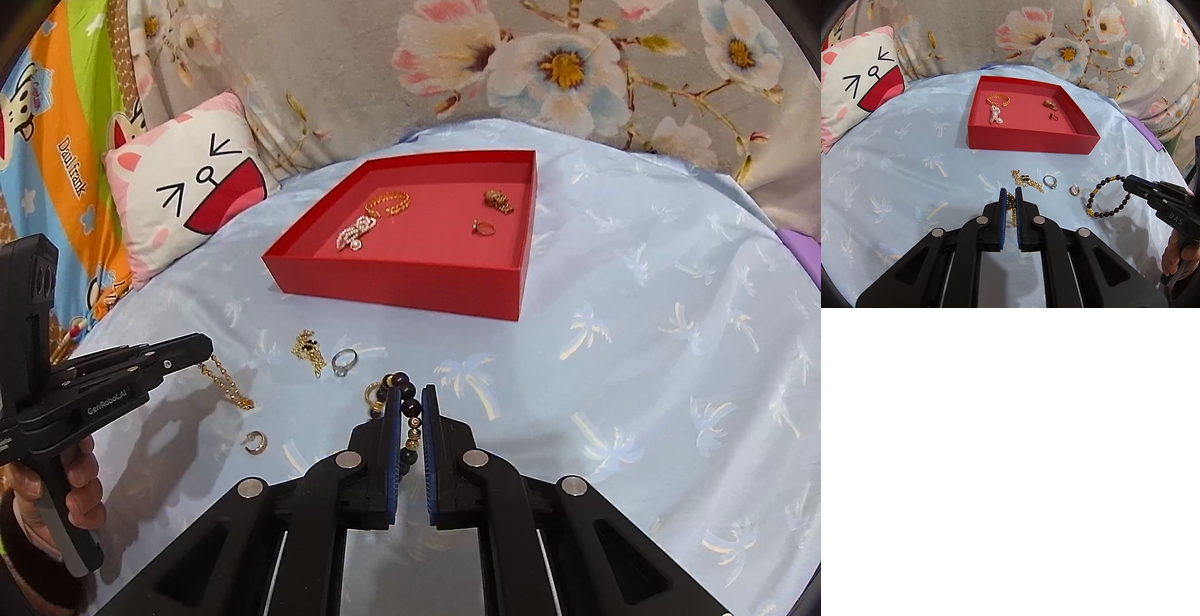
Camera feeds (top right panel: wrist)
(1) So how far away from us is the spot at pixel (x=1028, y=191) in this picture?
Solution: 0.19 m
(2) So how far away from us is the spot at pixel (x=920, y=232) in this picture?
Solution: 0.12 m
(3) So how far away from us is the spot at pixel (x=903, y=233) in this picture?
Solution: 0.12 m
